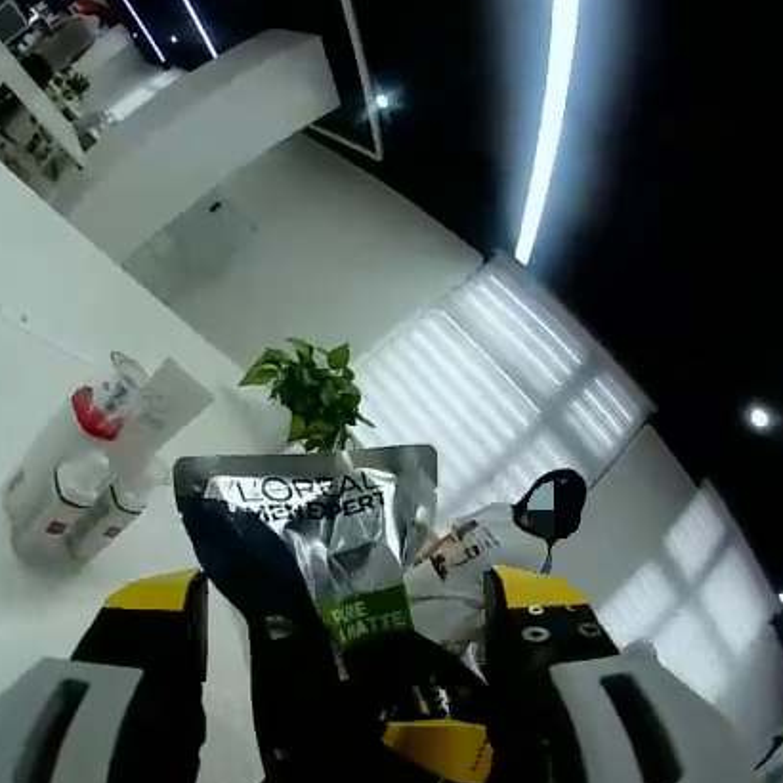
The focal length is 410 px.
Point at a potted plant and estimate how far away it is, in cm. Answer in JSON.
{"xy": [312, 382], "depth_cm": 111.4}
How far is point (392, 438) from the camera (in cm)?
258.3
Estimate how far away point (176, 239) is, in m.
3.343
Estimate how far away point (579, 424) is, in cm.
239.3
